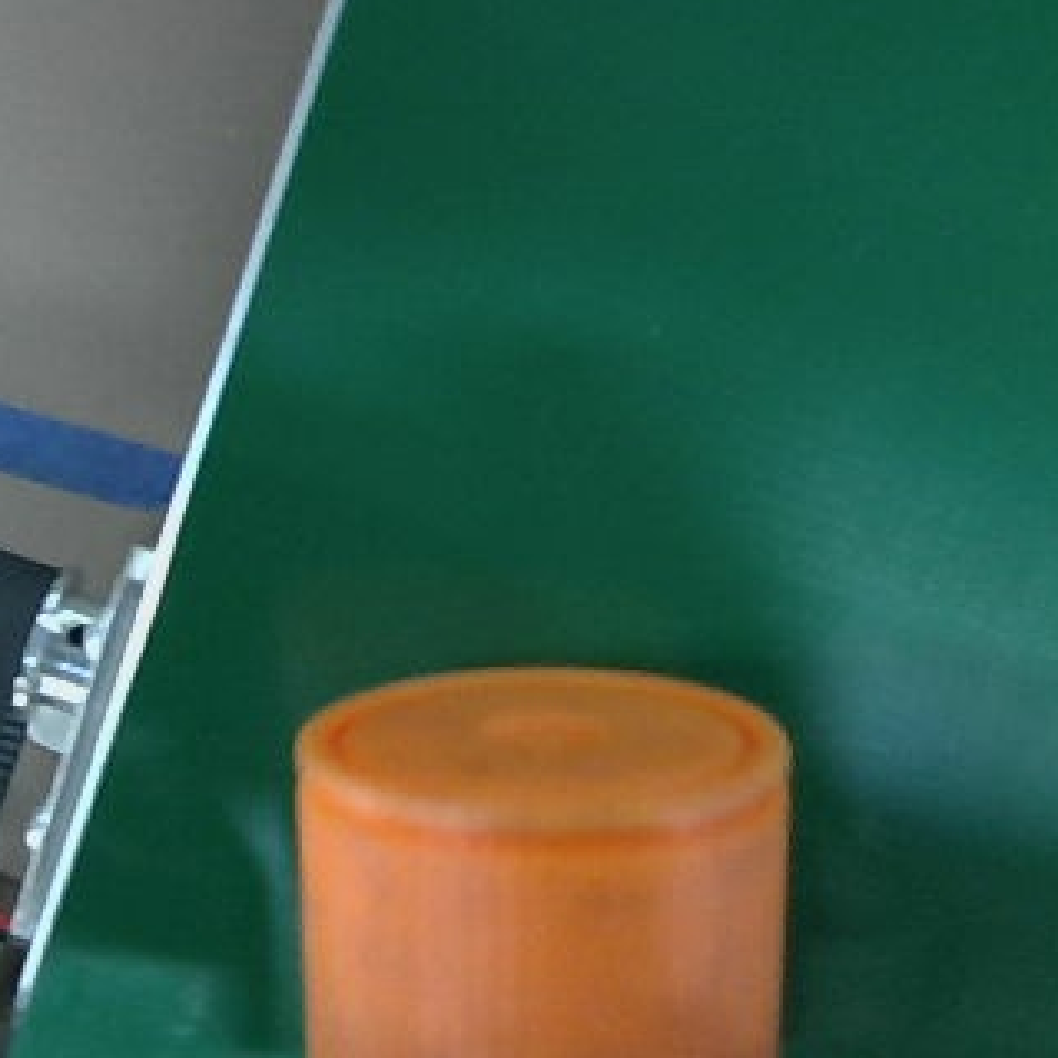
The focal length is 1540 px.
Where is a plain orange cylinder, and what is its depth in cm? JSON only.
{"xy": [535, 847], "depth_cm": 12.4}
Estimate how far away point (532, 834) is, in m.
0.124
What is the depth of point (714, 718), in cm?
14.7
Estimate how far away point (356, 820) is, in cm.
13.1
